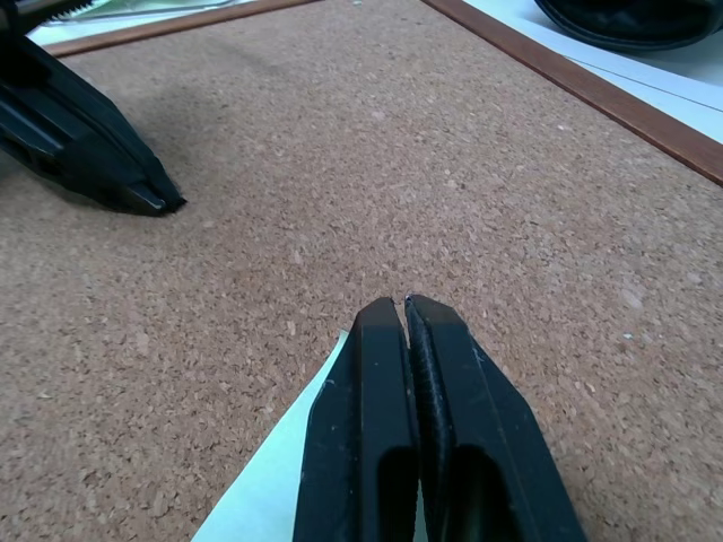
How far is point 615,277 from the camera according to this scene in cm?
12.5

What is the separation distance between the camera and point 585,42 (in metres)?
0.244

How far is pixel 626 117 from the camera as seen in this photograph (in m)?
0.173

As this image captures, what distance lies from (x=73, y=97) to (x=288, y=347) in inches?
4.30

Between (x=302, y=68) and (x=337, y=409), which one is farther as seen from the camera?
(x=302, y=68)

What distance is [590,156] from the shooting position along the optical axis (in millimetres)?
161

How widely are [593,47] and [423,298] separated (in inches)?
8.72

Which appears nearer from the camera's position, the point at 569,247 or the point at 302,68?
the point at 569,247

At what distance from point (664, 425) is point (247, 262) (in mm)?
115

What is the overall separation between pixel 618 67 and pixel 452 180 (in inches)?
5.48

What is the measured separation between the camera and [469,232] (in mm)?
139

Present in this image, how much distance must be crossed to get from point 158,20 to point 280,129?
0.187 metres

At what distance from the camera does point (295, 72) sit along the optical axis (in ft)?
0.708

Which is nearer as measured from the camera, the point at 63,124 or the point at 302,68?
the point at 63,124

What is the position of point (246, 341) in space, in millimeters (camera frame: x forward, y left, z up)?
(118, 29, -19)

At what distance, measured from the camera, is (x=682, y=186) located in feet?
0.485

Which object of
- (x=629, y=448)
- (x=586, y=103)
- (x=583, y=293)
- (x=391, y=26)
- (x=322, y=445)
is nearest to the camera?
(x=322, y=445)

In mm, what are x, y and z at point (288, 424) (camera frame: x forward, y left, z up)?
(103, 16, -35)

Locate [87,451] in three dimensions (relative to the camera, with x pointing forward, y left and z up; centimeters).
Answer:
(10.1, 6.2, -4.1)

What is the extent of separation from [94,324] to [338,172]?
0.305 ft

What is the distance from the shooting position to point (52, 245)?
0.145 meters

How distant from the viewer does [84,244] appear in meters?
0.145

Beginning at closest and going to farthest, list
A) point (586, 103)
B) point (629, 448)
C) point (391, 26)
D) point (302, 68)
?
point (629, 448) → point (586, 103) → point (302, 68) → point (391, 26)
